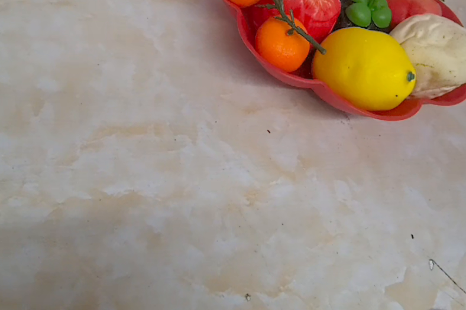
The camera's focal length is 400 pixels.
(1) distance from camera to the yellow lemon at (364, 66)? Use a full sentence.
Solution: The distance between the lens and the yellow lemon at (364, 66) is 28.8 centimeters.
(2) need width of the yellow lemon at (364, 66)
Use a full sentence.
Solution: The yellow lemon at (364, 66) measures 7.2 centimeters across.
